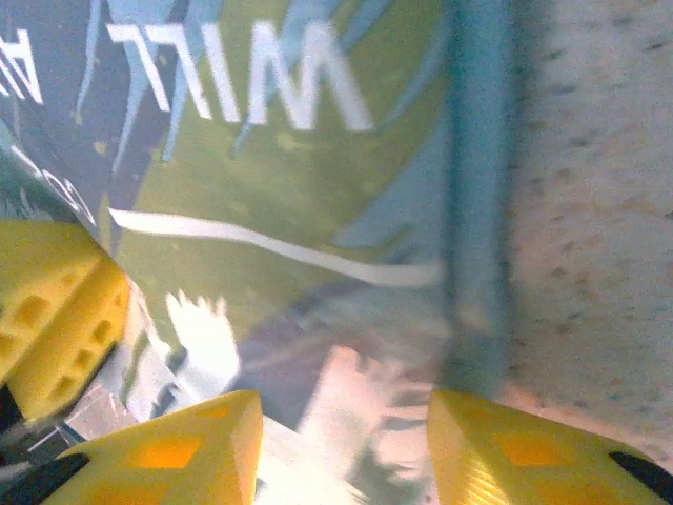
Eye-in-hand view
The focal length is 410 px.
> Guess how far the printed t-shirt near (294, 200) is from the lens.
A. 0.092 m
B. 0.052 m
A
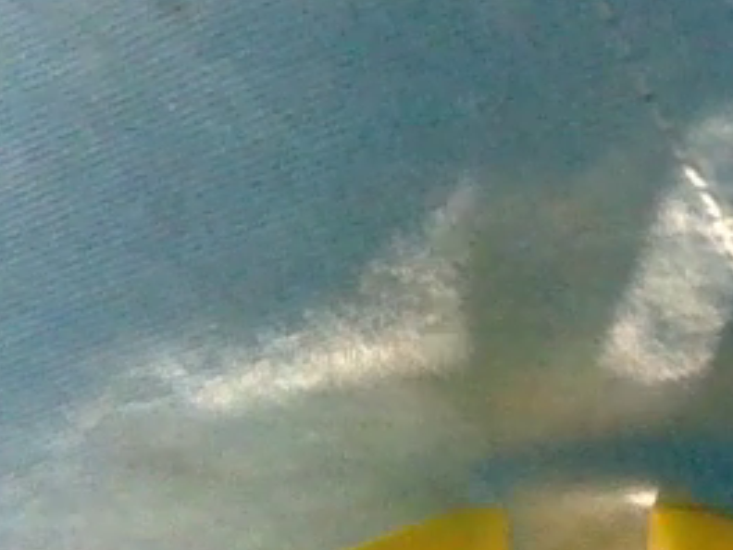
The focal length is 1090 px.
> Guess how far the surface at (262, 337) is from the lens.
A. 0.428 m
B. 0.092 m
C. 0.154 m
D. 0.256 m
B
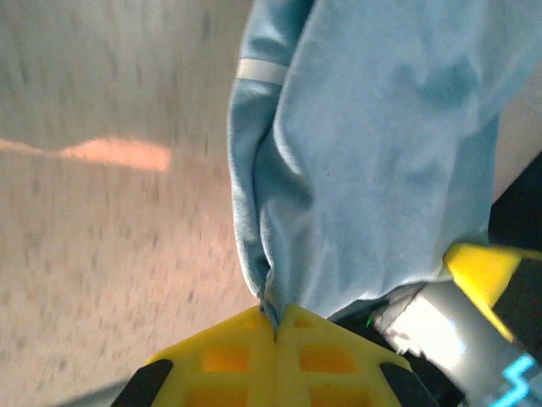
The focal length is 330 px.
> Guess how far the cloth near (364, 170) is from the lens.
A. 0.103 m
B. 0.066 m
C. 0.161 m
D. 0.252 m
C
